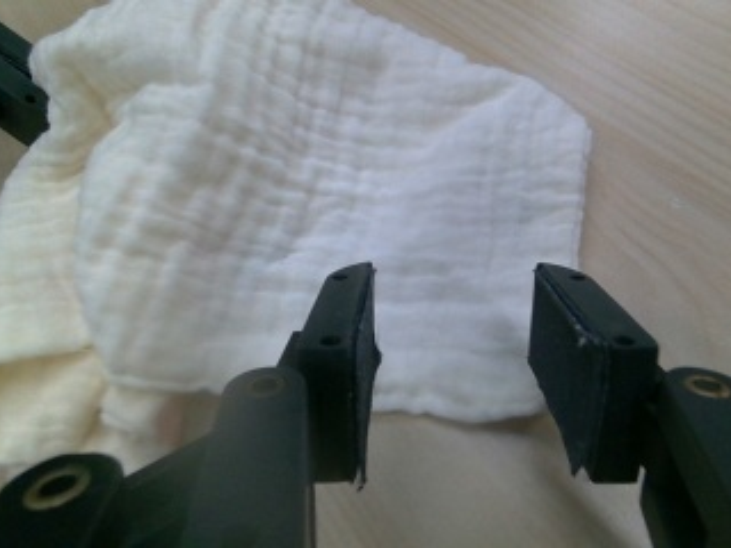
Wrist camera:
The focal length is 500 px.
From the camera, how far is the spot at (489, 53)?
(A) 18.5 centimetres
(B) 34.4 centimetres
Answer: A
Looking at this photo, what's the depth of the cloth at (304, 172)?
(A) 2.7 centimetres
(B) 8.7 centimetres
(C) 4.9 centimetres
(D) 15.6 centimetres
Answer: D
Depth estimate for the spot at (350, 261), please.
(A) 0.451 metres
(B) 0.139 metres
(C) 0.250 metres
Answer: B
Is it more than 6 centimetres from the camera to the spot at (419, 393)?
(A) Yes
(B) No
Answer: A
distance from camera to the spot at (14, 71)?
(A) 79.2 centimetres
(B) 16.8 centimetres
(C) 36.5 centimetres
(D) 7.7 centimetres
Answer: B
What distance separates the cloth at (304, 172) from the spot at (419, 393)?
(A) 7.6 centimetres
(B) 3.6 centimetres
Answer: A
